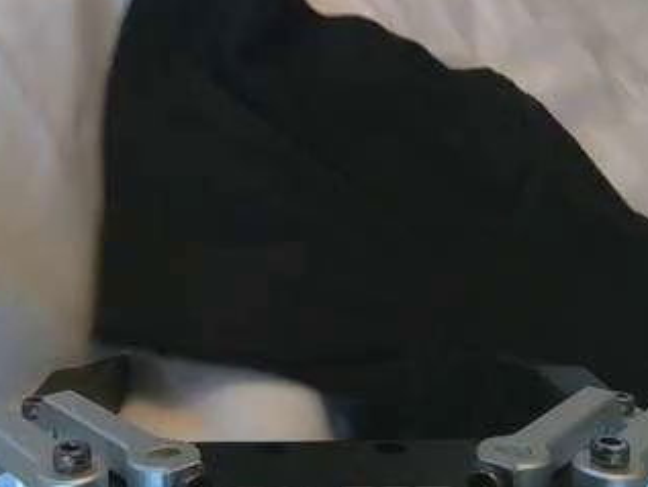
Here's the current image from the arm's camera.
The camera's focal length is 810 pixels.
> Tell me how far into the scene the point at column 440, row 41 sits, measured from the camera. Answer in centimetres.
43.5 cm from the camera.
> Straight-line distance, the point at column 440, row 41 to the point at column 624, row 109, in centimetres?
Roughly 16.9 cm in a straight line.
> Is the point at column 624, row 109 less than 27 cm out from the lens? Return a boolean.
false
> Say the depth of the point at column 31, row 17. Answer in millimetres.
That's 231 mm.
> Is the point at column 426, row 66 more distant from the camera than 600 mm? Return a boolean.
false
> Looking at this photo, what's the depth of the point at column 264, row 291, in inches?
Roughly 9.3 in.
